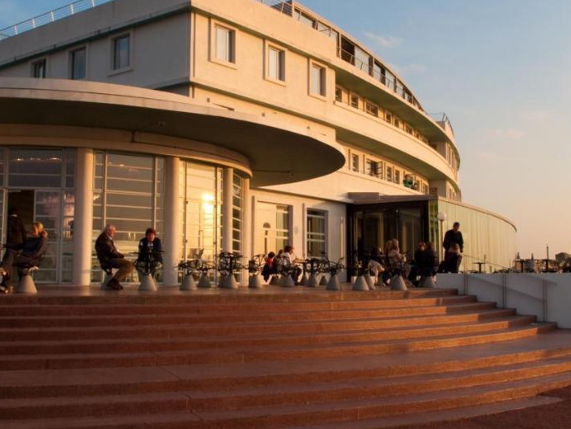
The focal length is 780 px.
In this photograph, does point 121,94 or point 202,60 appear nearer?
point 121,94

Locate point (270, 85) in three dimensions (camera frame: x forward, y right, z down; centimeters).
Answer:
(2882, -55, -481)

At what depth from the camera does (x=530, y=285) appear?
17.5 meters

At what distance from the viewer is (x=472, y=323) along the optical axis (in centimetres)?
1454

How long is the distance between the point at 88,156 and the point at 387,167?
2481 centimetres

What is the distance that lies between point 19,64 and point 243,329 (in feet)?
82.7

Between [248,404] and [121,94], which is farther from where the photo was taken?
[121,94]

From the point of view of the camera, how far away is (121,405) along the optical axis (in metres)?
7.93

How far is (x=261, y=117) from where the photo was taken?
670 inches

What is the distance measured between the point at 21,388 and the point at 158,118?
950 cm

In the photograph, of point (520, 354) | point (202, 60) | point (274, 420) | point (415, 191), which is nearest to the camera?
point (274, 420)

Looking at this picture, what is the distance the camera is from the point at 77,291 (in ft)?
47.2

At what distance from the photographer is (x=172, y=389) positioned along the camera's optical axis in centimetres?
864

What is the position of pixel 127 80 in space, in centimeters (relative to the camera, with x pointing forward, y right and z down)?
(2764, -566, -479)

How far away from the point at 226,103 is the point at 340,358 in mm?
17112

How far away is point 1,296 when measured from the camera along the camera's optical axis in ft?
37.6

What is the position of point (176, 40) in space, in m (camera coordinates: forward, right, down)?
(26.09, -3.68, -5.88)

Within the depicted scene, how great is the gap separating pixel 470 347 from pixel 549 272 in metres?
6.27

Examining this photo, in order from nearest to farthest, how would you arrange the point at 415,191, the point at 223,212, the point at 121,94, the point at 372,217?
the point at 121,94 < the point at 223,212 < the point at 372,217 < the point at 415,191

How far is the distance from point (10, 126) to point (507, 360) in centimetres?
1153

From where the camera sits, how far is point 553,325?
16588 mm

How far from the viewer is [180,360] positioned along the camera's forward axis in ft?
32.6

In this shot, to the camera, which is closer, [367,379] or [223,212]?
[367,379]
